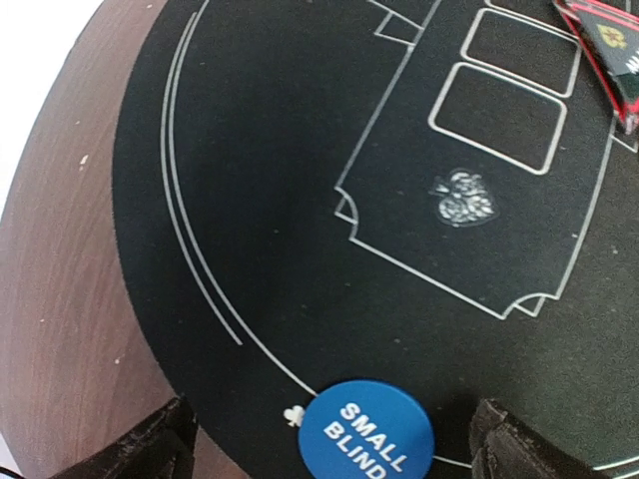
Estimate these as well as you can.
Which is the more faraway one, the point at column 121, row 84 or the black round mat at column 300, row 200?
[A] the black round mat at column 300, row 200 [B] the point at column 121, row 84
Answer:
[B] the point at column 121, row 84
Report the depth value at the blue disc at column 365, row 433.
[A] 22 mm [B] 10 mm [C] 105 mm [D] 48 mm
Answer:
[C] 105 mm
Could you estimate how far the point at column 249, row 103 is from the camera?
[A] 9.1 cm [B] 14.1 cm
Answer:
[B] 14.1 cm
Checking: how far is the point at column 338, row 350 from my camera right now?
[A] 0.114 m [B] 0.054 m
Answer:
[A] 0.114 m
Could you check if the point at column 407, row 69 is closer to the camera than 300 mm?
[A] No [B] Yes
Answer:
[B] Yes
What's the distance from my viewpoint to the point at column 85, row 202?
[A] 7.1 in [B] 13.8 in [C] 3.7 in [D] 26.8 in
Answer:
[A] 7.1 in
